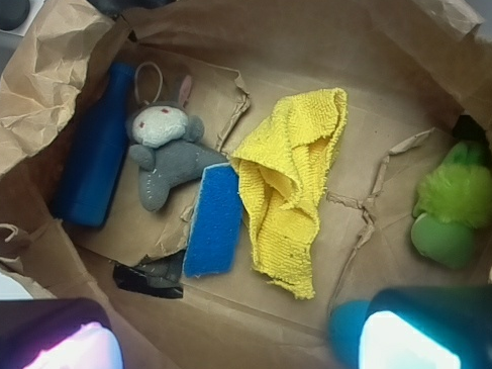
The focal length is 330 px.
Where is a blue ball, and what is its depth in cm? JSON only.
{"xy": [347, 326], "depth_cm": 18.2}
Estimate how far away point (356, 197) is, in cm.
22.4
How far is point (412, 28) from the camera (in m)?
0.164
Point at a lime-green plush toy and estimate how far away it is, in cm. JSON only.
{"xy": [454, 206], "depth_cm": 18.8}
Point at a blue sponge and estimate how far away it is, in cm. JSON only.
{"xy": [216, 220], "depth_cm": 19.8}
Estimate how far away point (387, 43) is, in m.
0.194
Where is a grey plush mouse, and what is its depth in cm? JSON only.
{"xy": [163, 151], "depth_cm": 20.1}
